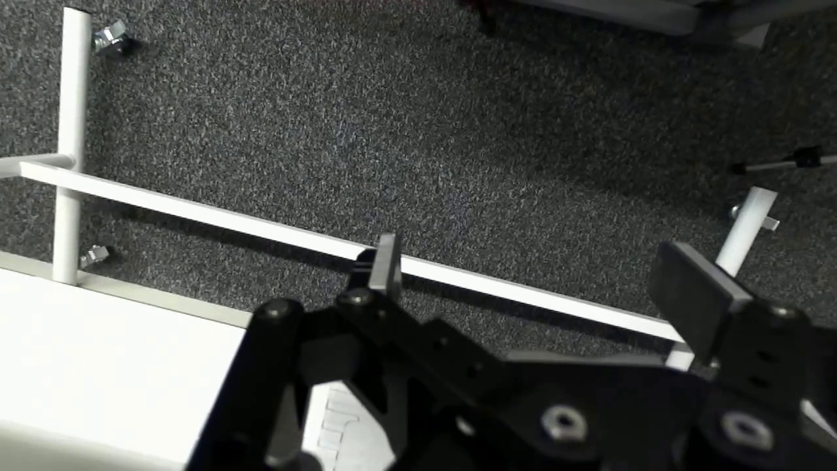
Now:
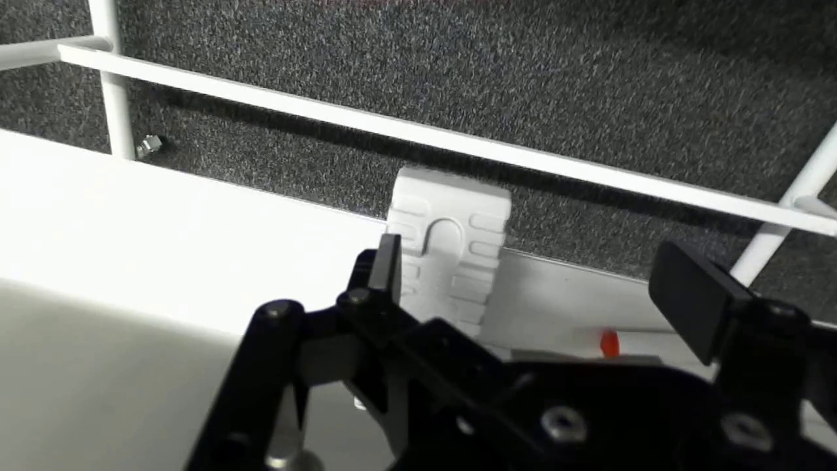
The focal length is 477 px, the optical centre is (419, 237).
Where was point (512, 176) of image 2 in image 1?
[454, 294]
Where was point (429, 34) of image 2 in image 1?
[379, 167]
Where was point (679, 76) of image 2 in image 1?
[592, 211]
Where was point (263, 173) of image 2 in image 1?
[211, 285]
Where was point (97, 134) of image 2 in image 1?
[38, 242]
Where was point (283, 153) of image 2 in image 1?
[233, 266]
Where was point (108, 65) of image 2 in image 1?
[66, 182]
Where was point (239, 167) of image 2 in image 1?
[187, 279]
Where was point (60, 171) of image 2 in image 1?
[40, 293]
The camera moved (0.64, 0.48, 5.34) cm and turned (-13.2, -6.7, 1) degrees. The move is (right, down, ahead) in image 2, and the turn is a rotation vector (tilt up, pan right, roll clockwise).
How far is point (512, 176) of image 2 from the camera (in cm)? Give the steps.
Match in image 1: (454, 294)
Lens distortion: small
Without the rotation = (454, 294) rotated by (13.2, 6.7, -1) degrees = (511, 182)
Shift in y = 182 - 176 = 6 px, too small to triangulate
Estimated depth ≈ 93.2 cm
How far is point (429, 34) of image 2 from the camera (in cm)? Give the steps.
Match in image 1: (379, 167)
Lens distortion: small
Without the rotation = (379, 167) rotated by (13.2, 6.7, -1) degrees = (432, 49)
Shift in y = 49 - 34 = 15 px
Pixels from centre = 49 - 237 = -188 px
Depth = (focal length * move down - pixels from centre * move ahead) / shift = (477 * 0.48 - (-188) * 5.34) / 15 = (228.96 - (-1003.92)) / 15 = 1232.88 / 15 = 82.2 cm
